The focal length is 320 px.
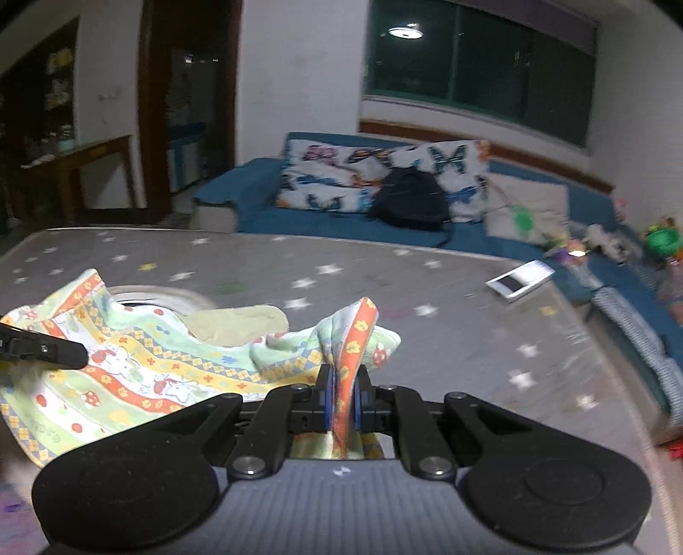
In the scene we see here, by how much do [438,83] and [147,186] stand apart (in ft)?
7.93

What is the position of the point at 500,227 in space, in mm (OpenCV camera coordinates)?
(842, -378, 1549)

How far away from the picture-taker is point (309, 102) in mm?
1656

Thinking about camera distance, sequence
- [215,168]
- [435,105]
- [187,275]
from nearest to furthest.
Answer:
[187,275] → [435,105] → [215,168]

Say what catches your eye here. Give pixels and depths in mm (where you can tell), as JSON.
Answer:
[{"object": "plain beige cloth", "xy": [239, 325]}, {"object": "blue sofa", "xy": [342, 222], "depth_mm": 1438}]

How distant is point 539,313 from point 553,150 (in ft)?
7.80

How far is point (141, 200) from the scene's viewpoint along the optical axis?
6.831 feet

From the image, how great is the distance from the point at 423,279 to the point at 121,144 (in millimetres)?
2437

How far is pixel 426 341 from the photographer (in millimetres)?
334

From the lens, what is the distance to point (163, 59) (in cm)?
162.4

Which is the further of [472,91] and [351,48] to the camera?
[472,91]

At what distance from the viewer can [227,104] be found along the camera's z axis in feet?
5.45

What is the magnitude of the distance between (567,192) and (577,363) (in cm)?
177.4

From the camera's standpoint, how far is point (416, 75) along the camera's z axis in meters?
1.99

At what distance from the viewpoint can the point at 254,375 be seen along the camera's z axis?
21.1 cm

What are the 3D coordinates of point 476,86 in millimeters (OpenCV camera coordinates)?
(1039, -1677, 1956)

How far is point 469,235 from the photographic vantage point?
4.864 ft

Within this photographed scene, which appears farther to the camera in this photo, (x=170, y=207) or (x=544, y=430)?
(x=170, y=207)
